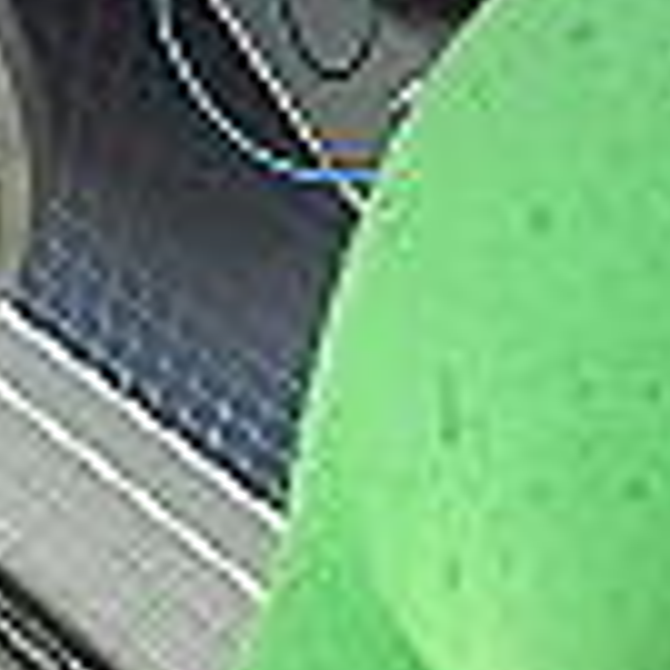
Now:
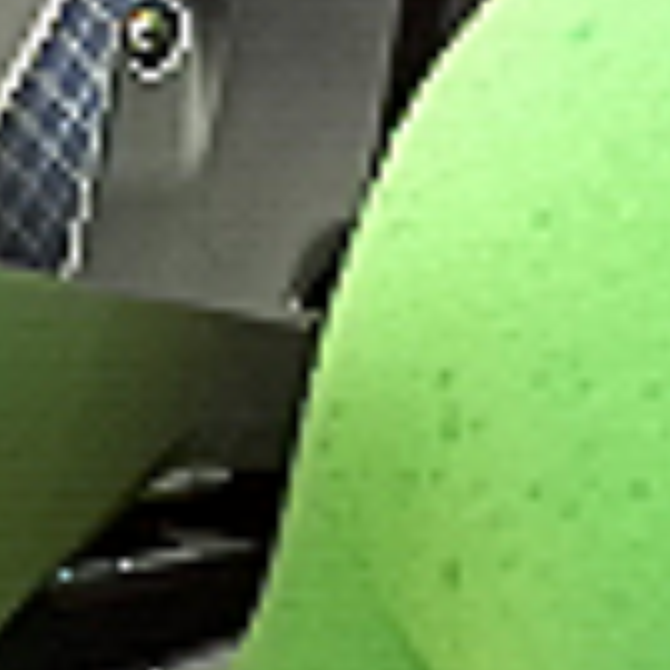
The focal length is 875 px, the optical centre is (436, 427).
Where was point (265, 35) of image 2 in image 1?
out of view
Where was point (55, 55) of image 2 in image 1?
out of view
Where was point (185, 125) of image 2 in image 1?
out of view
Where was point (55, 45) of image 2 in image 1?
out of view
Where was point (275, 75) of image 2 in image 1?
out of view
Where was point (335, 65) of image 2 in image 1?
out of view
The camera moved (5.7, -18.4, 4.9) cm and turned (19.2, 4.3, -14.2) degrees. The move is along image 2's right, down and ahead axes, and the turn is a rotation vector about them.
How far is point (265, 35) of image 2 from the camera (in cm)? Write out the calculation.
In image 1: out of view, so can't triangulate
Depth ≈ 54.5 cm
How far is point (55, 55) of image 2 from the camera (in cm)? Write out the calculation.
In image 1: out of view, so can't triangulate
Depth ≈ 106.2 cm
